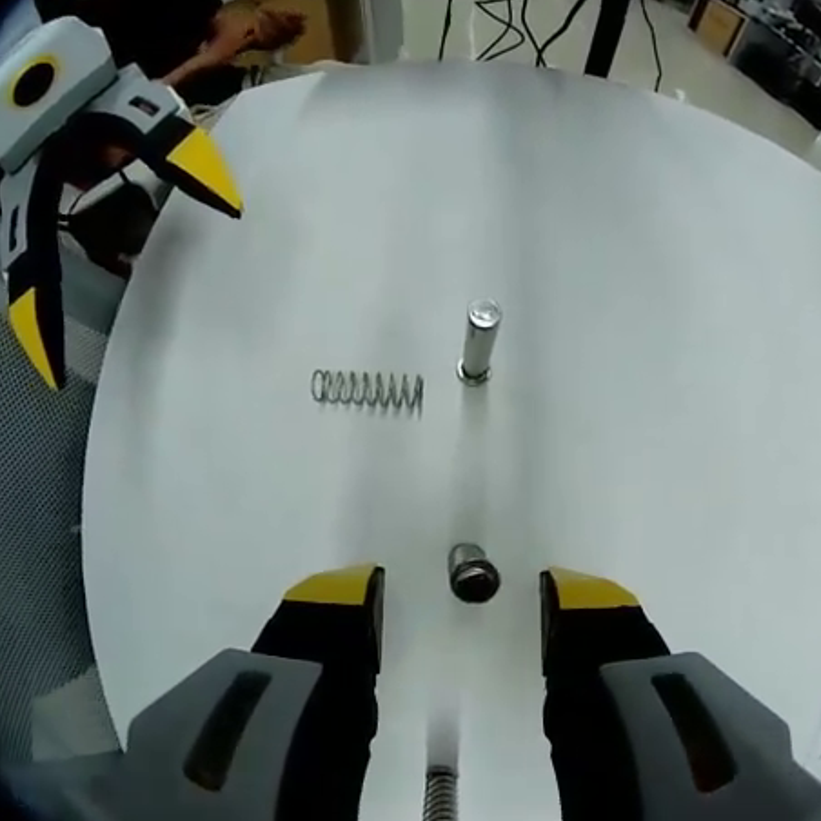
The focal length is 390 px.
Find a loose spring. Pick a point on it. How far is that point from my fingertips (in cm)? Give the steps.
Where the fingertips would meet: at (465, 582), depth ≈ 12.5 cm
Loose spring: at (367, 387), depth ≈ 18.4 cm
Ahead = object depth - fingertip depth = 18.4 - 12.5 = 5.9 cm
Right of the fingertips ≈ -4.6 cm
Down from the fingertips ≈ -7.1 cm
Total distance = √(ahead² + right² + down²) = √(5.9² + (-4.6)² + (-7.1)²) = 10.3 cm
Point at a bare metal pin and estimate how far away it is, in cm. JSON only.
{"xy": [478, 338], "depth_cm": 13.9}
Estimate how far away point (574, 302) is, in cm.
19.9
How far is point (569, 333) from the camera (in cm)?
19.4
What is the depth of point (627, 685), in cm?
5.0
